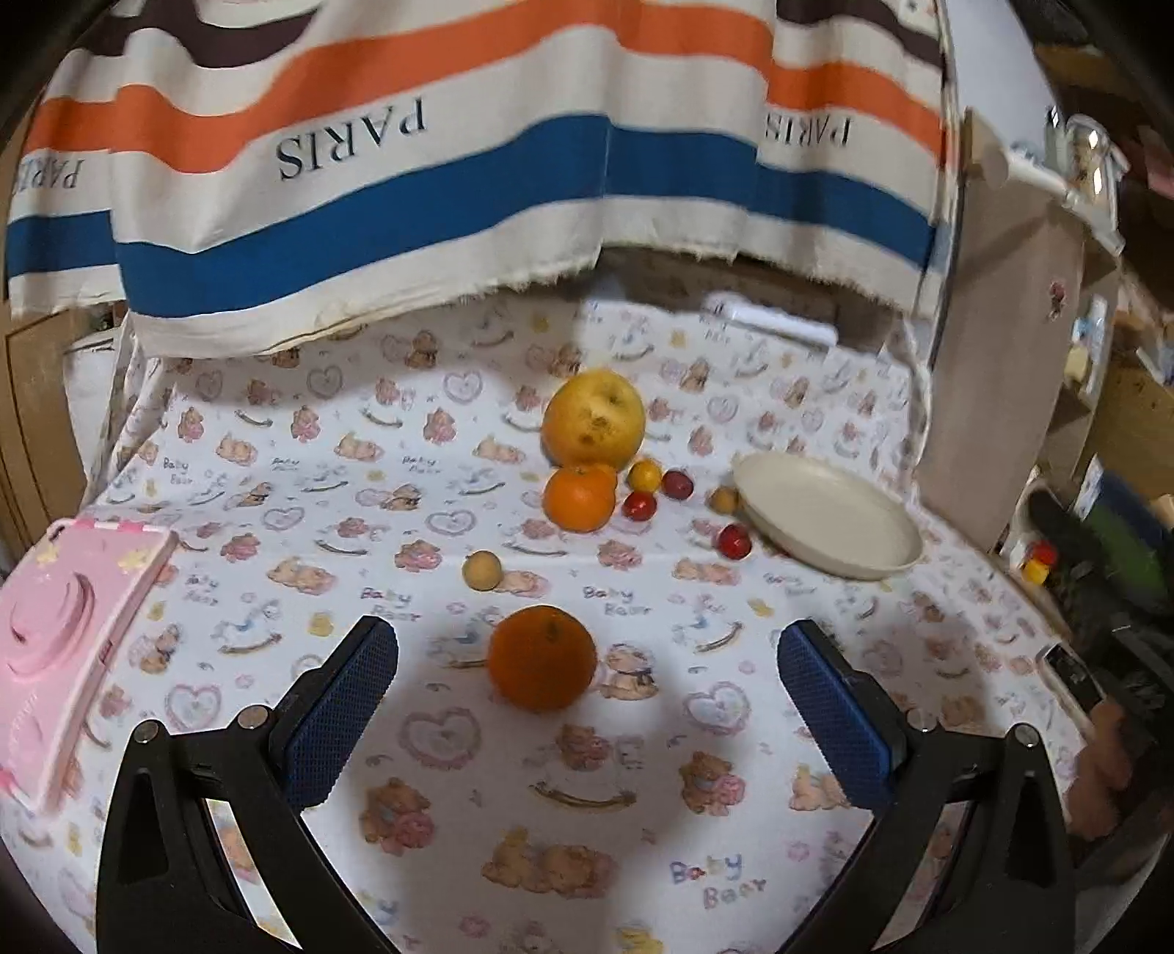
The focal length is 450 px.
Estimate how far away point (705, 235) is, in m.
0.312
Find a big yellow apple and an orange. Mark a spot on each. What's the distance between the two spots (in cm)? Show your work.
Big yellow apple: at (593, 422), depth ≈ 35.5 cm
Orange: at (540, 660), depth ≈ 17.6 cm
Gap in the image plane ≈ 12.6 cm
Depth gap = 35.5 - 17.6 = 17.9 cm
Straight-line distance = √(gap in the image plane² + depth gap²) = √(12.6² + 17.9²) = 21.9 cm
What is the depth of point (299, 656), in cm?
18.5
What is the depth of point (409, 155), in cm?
24.5
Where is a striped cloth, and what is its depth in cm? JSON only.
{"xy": [266, 173], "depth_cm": 21.0}
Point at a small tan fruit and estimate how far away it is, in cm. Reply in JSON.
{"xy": [483, 571], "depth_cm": 24.8}
